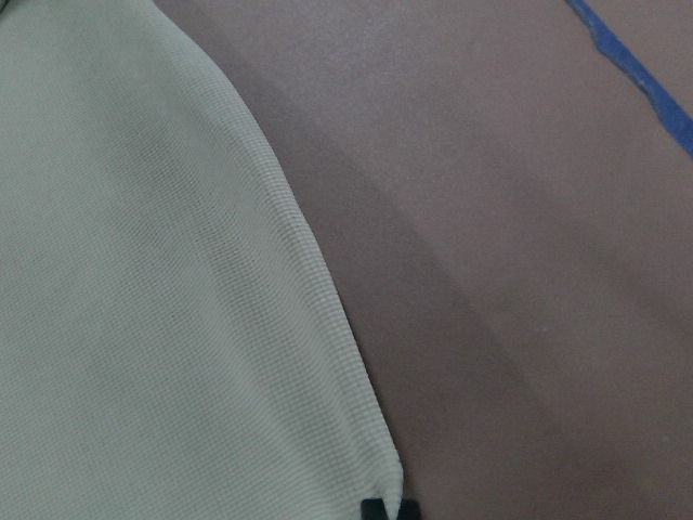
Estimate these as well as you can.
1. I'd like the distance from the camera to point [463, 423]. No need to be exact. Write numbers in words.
Nineteen centimetres
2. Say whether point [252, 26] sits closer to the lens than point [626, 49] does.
No
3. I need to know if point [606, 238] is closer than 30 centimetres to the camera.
Yes
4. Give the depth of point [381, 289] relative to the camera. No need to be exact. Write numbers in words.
Twenty-one centimetres
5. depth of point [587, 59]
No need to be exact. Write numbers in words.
Twenty-one centimetres
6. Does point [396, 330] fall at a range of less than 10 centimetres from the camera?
No
